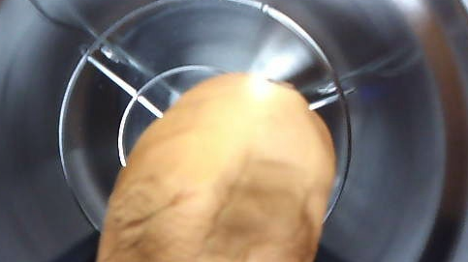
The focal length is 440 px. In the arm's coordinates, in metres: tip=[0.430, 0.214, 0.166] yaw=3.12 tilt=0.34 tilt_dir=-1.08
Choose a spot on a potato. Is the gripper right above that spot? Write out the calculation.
Potato: at (211, 237)
Spot straight below the gripper: (198, 243)
Error right in the picture ≈ 0.009 m
Error up in the picture ≈ 0.014 m
Picture right, in the arm's axes = (cos(yaw), sin(yaw)) = (cos(3.12), sin(3.12)) = (-1.000, 0.022)
Picture up, in the arm's axes = (-sin(yaw), cos(yaw)) = (-0.022, -1.000)
Move = error right × picture right + error up × picture up = 0.009 × (-1.000, 0.022) + 0.014 × (-0.022, -1.000) = (-0.009, -0.014) m
Target = tip + move = (0.430, 0.214) + (-0.009, -0.014) = (0.421, 0.200) m
Distance to move = √((-0.009)² + (-0.014)²) = 0.017 m
Lined up (within 0.02 m)? 0.017 < 0.02, so yes
